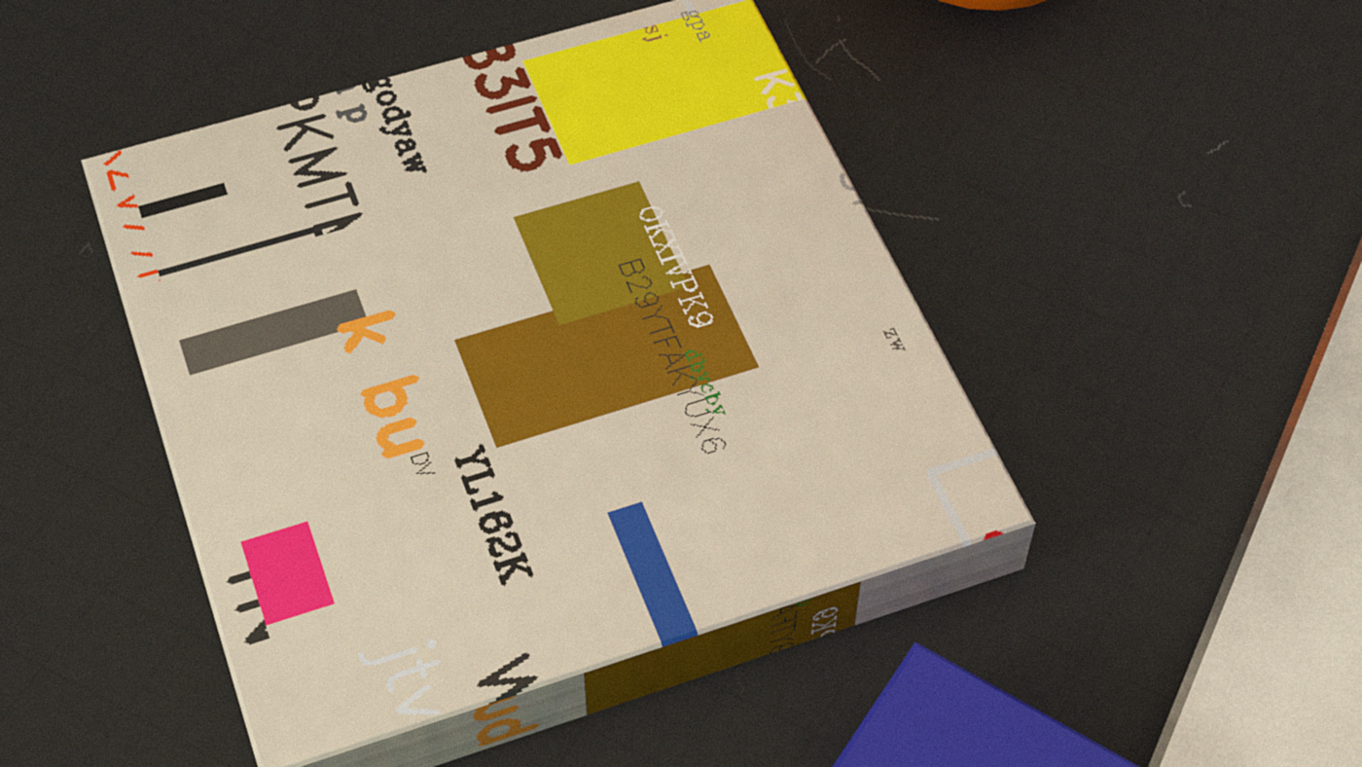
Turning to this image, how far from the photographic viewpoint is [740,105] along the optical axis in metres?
0.529

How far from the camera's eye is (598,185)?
1.691 ft

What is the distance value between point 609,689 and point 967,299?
0.133 meters

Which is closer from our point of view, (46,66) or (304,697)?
(304,697)

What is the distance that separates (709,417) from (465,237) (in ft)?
0.240

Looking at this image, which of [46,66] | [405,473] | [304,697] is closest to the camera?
[304,697]

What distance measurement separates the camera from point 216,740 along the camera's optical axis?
1.503 feet

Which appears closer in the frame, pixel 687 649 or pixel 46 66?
pixel 687 649

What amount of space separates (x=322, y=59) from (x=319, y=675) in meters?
0.184

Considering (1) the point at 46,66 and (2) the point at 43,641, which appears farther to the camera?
(1) the point at 46,66

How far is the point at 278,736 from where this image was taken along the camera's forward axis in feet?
1.432

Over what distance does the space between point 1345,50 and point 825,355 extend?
0.176 meters

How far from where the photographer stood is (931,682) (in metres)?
0.439

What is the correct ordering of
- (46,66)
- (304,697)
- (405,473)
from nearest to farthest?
(304,697)
(405,473)
(46,66)

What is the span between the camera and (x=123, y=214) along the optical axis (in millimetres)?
510

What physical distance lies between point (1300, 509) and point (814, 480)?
0.103 metres

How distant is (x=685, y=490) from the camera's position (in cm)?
46.9

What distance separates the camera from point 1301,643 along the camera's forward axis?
458 mm

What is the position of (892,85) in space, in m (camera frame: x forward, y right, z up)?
(0.560, 0.053, 0.074)

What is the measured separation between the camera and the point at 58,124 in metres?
0.552

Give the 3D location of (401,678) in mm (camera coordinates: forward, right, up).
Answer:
(444, -55, -58)

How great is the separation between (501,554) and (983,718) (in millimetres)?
103

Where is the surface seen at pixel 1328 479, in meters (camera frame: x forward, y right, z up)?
(0.481, 0.138, -0.020)
